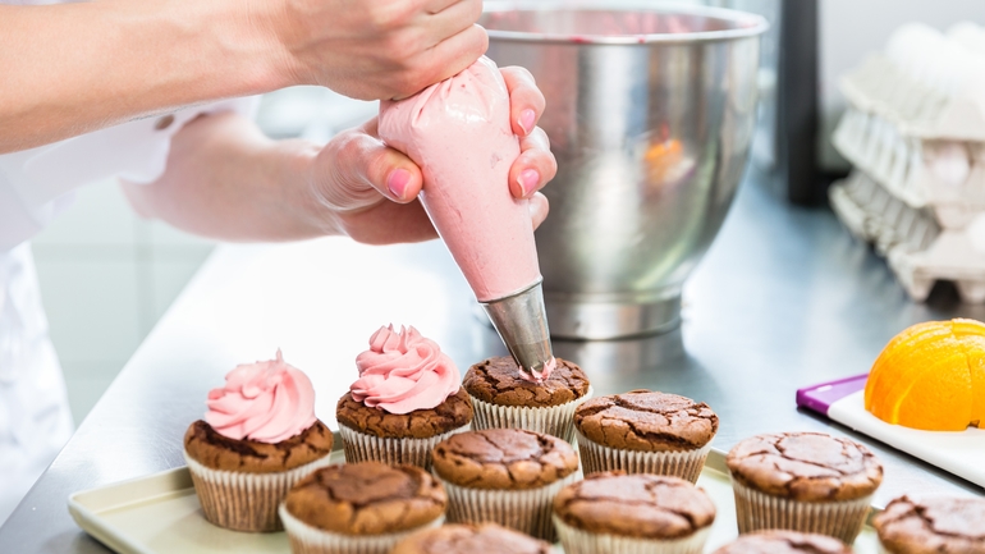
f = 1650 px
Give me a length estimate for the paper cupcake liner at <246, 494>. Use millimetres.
66 millimetres
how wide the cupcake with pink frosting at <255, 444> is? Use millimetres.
68 millimetres
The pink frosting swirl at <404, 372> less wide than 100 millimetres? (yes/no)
Yes
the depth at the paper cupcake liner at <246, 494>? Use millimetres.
798 millimetres
